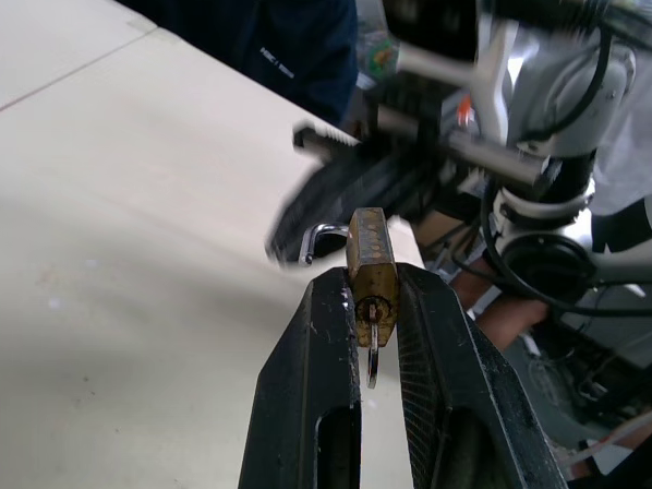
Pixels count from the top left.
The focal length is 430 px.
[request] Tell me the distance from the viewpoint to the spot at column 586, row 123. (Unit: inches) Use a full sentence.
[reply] Relative to the camera, the spot at column 586, row 123 sits at a depth of 8.9 in.
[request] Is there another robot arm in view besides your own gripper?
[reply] Yes, on the right.
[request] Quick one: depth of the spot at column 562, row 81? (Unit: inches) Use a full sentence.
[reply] The estimated depth of the spot at column 562, row 81 from the camera is 8.3 in.
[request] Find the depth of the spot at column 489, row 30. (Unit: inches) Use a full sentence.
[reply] In camera coordinates, the spot at column 489, row 30 has a depth of 5.9 in.
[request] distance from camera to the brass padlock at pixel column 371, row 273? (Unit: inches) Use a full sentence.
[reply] In camera coordinates, the brass padlock at pixel column 371, row 273 has a depth of 3.6 in.
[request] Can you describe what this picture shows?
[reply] My black gripper is holding a brass padlock with a key in it above a pale tabletop, with another robot arm and a person in dark clothing in the background.
